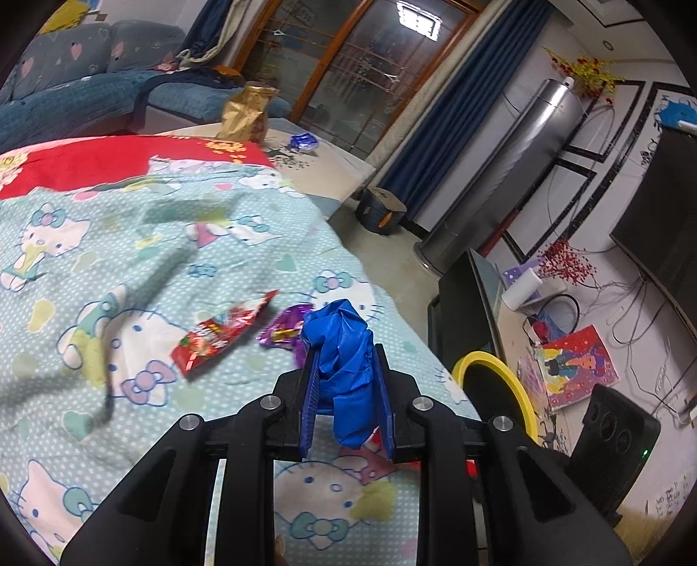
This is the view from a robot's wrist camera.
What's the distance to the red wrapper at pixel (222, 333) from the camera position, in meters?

0.188 m.

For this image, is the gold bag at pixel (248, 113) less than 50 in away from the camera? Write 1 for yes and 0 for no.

1

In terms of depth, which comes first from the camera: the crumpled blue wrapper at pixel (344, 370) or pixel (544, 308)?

The crumpled blue wrapper at pixel (344, 370).

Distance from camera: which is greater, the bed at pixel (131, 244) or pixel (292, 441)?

The bed at pixel (131, 244).

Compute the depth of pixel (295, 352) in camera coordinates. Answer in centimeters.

22.7 cm.

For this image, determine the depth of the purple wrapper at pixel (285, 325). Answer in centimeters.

22.3 cm.

